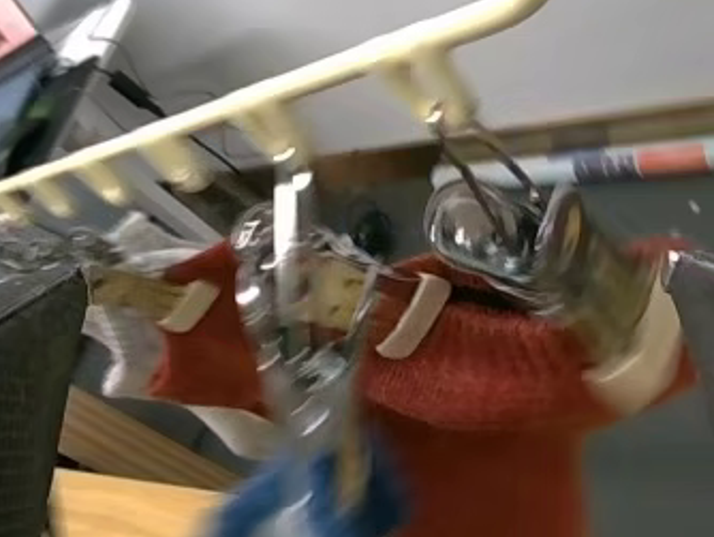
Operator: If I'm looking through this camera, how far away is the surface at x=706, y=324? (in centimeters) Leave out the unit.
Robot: 10.1
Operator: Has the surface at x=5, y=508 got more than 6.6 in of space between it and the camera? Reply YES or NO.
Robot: NO.
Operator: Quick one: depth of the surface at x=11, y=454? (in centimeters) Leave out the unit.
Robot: 7.9
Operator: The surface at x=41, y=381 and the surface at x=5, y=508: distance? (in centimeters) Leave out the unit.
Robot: 1.5
